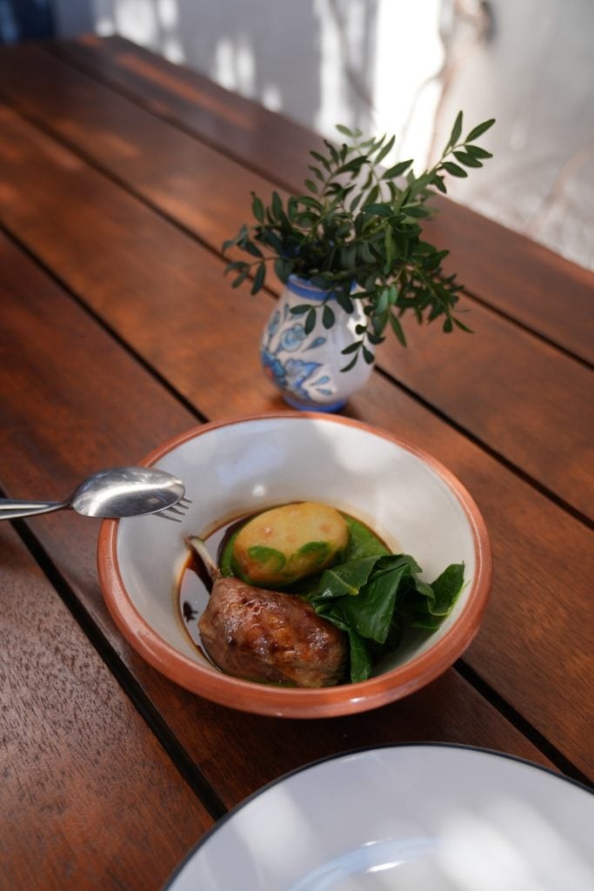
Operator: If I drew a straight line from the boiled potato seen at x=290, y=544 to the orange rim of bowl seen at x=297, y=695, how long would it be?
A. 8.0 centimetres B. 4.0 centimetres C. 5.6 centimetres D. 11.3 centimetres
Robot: D
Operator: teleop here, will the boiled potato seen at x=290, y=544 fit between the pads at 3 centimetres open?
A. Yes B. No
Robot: B
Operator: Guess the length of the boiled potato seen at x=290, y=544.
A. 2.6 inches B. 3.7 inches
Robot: A
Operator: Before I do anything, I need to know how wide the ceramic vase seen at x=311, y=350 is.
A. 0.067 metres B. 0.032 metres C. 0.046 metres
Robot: A
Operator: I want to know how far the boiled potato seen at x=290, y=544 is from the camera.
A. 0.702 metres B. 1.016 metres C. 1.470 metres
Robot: A
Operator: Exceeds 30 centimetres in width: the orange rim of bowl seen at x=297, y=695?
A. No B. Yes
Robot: A
